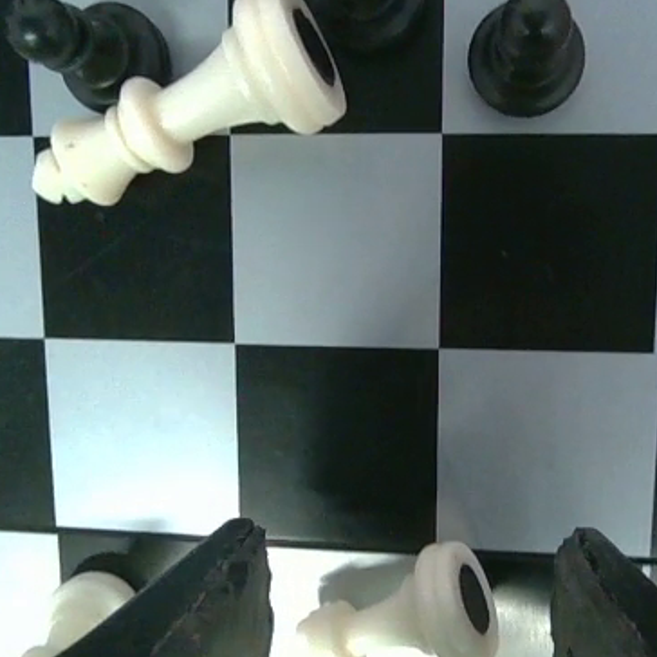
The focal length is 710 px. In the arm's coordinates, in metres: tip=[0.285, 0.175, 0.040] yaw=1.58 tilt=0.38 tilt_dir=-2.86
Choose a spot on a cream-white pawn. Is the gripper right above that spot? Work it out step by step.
Cream-white pawn: pixel (91, 596)
Where the gripper would land: (430, 513)
Gap right in the image ~ -0.054 m
Gap up in the image ~ -0.014 m
Image right, in the arm's axes = (cos(yaw), sin(yaw)) = (cos(1.58), sin(1.58)) = (-0.009, 1.000)
Image up, in the arm's axes = (-sin(yaw), cos(yaw)) = (-1.000, -0.009)
Move = gap right * image right + gap up * image up = -0.054 * (-0.009, 1.000) + (-0.014) * (-1.000, -0.009) = (0.014, -0.054) m
Target = tip + move = (0.285, 0.175) + (0.014, -0.054) = (0.299, 0.121) m
Distance to move = sqrt(0.014**2 + (-0.054)**2) = 0.056 m
Lined up (within 0.02 m)? 0.056 >= 0.02, so no
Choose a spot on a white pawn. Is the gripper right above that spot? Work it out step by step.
White pawn: pixel (439, 614)
Where the gripper would land: (430, 513)
Gap right in the image ~ 0.002 m
Gap up in the image ~ -0.009 m
Image right, in the arm's axes = (cos(yaw), sin(yaw)) = (cos(1.58), sin(1.58)) = (-0.009, 1.000)
Image up, in the arm's axes = (-sin(yaw), cos(yaw)) = (-1.000, -0.009)
Move = gap right * image right + gap up * image up = 0.002 * (-0.009, 1.000) + (-0.009) * (-1.000, -0.009) = (0.009, 0.002) m
Target = tip + move = (0.285, 0.175) + (0.009, 0.002) = (0.294, 0.177) m
Distance to move = sqrt(0.009**2 + 0.002**2) = 0.009 m
Lined up (within 0.02 m)? 0.009 < 0.02, so yes
